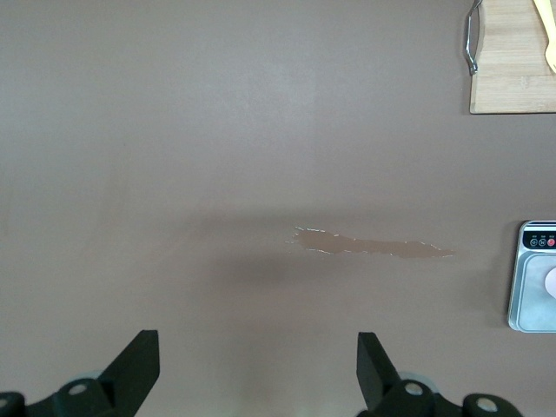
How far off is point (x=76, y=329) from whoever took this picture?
Around 0.628 m.

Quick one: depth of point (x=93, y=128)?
Around 0.554 m.

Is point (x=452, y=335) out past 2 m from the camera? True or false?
False.

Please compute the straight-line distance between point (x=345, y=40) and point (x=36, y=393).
Around 0.862 m.

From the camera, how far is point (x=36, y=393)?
Around 0.656 m.

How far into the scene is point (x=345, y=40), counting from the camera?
Around 0.524 m.

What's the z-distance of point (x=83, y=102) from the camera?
Around 0.546 m.

